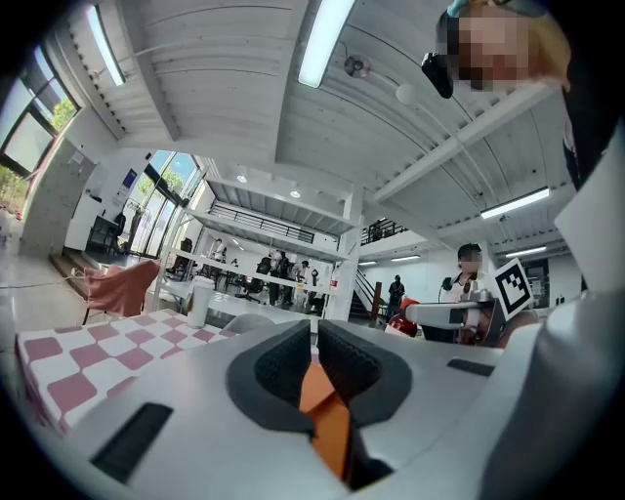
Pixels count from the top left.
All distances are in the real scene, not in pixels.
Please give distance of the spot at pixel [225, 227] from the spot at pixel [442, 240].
461.6 cm.
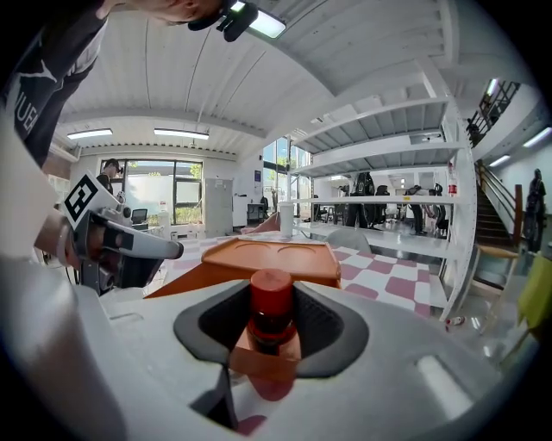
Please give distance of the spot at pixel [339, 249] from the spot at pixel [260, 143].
361.4 cm.
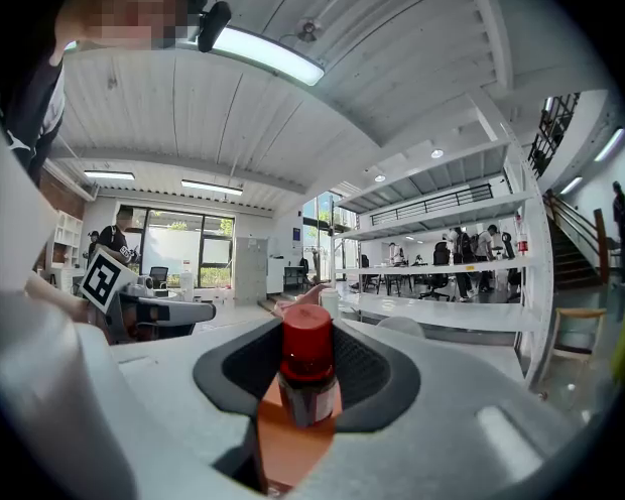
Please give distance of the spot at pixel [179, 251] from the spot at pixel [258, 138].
373.4 cm.
